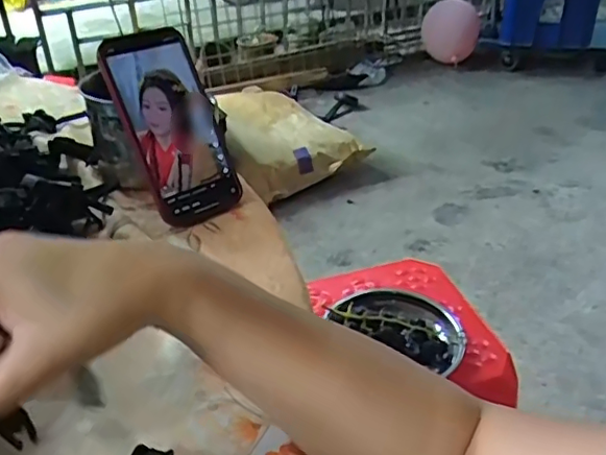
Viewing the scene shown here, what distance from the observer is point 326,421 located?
0.30 meters

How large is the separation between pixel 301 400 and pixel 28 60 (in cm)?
233.0

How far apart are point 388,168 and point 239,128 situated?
1.876ft

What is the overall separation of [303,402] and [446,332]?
0.56 m

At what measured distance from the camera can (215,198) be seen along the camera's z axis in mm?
517

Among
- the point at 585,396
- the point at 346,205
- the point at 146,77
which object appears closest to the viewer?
the point at 146,77

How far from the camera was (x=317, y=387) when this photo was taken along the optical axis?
0.29 metres

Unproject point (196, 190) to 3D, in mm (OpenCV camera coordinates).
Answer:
(-90, -31, 508)

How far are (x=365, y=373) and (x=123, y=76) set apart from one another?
0.32 m

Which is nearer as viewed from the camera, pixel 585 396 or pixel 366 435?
pixel 366 435

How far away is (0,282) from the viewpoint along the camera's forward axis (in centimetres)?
25.1

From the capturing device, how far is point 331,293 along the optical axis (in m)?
0.93

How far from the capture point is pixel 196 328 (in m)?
0.28

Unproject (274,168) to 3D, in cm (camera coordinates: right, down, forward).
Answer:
(-9.8, -20.5, 208.0)

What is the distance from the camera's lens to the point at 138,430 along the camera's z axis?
33.7 cm

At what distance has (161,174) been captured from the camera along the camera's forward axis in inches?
19.42

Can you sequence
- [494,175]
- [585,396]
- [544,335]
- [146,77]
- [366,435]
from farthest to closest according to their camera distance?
1. [494,175]
2. [544,335]
3. [585,396]
4. [146,77]
5. [366,435]

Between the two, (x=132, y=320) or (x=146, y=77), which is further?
(x=146, y=77)

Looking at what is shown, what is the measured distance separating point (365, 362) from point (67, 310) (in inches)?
5.90

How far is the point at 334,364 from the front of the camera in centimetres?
30.1

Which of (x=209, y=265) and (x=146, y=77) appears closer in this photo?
(x=209, y=265)

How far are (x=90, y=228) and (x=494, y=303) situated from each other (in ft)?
4.57

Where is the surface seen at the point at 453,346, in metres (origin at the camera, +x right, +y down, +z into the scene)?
(0.202, 0.160, 0.803)
